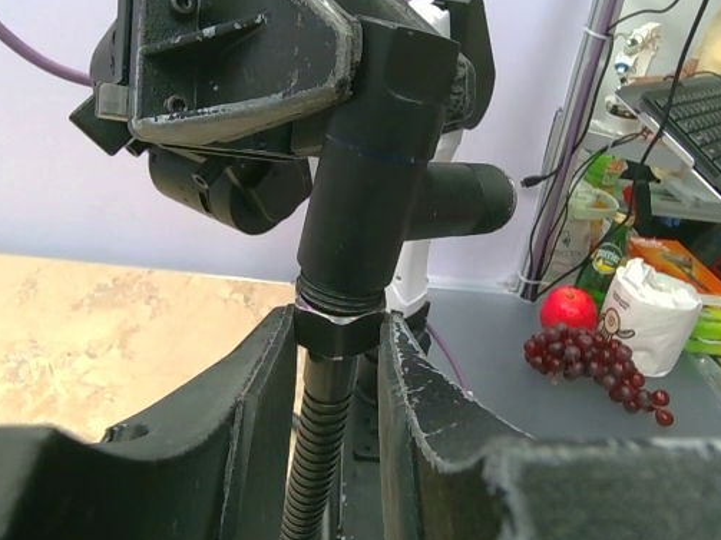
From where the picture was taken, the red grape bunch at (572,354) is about 706 mm away.
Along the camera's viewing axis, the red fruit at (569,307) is 776 mm out.
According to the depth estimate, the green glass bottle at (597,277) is 816 mm from the camera.
